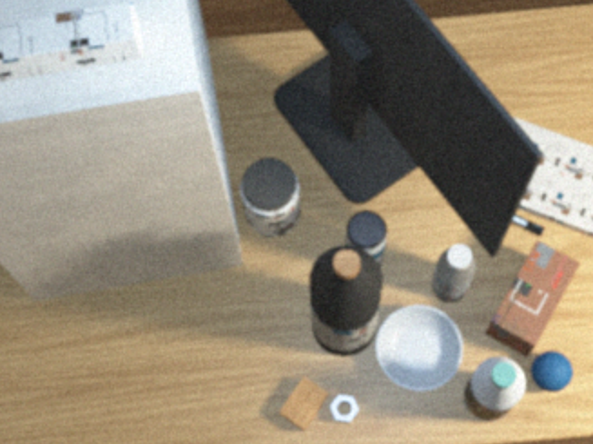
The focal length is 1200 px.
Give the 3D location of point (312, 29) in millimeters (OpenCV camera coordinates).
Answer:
(23, -265, 1638)

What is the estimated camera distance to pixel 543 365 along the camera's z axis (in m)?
1.567

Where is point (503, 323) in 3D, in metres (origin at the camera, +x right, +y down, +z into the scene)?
(0.269, 0.132, 1.560)

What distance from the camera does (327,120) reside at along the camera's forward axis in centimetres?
172.5

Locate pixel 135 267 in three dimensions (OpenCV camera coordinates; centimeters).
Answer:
(-21.4, 6.0, 159.3)

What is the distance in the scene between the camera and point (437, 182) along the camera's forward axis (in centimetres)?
155.2

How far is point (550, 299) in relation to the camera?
1568mm

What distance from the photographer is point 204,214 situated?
4.723 ft

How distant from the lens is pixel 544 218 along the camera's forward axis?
5.495 ft

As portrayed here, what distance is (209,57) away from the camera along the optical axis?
5.782 ft

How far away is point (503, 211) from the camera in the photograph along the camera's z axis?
1393 millimetres

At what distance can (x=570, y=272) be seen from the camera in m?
1.578
